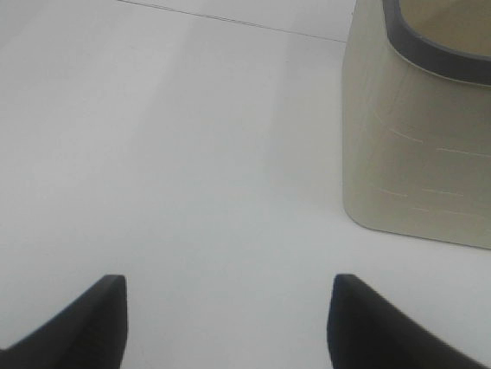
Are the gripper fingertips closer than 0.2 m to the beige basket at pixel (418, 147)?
no
